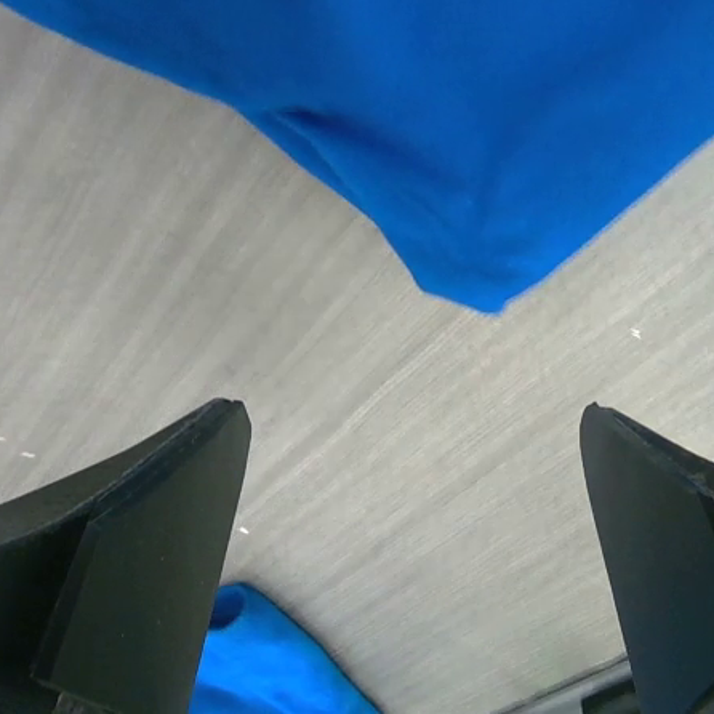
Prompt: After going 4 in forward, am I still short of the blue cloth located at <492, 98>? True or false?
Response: False.

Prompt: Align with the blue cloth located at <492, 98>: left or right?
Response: Right.

